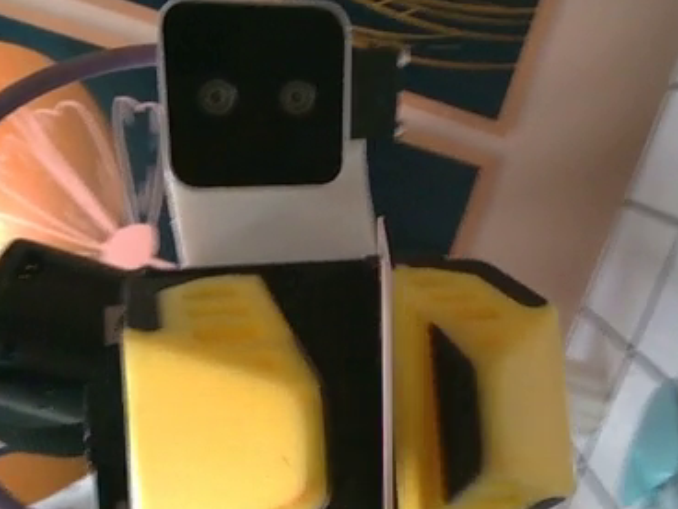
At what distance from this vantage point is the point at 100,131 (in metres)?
0.662

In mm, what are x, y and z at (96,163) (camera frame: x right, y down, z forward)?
(-216, -80, 667)

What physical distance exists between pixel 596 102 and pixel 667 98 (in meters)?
0.079

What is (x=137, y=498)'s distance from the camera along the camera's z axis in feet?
0.344

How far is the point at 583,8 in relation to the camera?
0.648 meters

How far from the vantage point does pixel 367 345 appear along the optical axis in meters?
0.173

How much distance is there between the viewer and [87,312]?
235mm

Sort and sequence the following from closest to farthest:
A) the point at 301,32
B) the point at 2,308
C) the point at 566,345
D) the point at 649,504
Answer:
1. the point at 301,32
2. the point at 2,308
3. the point at 649,504
4. the point at 566,345

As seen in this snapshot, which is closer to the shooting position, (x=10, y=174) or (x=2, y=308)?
(x=2, y=308)

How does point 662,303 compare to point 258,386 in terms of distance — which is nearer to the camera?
point 258,386

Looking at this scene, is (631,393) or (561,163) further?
(561,163)

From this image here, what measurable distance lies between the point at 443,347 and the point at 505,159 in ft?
1.936

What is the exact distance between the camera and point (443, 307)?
127mm

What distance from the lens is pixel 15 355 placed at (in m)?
0.229

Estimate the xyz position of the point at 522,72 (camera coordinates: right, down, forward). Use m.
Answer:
(0.166, -0.163, 0.661)

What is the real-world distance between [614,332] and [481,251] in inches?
6.61

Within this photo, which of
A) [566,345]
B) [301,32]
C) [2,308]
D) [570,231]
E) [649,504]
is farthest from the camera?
[570,231]

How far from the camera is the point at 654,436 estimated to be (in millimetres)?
439

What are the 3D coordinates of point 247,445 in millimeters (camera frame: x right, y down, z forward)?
(-12, 25, 96)

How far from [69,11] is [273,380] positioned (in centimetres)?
63.7

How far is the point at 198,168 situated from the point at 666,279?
1.427 feet

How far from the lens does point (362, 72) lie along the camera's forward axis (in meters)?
0.177

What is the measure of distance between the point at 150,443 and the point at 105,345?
5.34 inches
